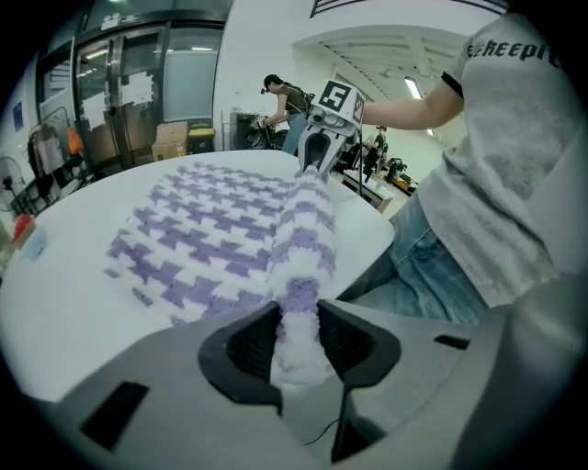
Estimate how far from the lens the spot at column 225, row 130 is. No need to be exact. Roughly 79 inches.
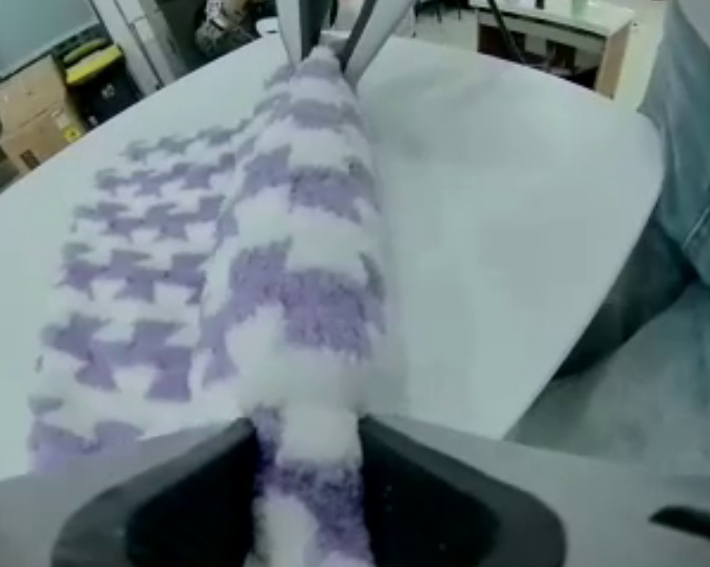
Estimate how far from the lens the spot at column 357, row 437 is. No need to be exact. Roughly 4 inches.
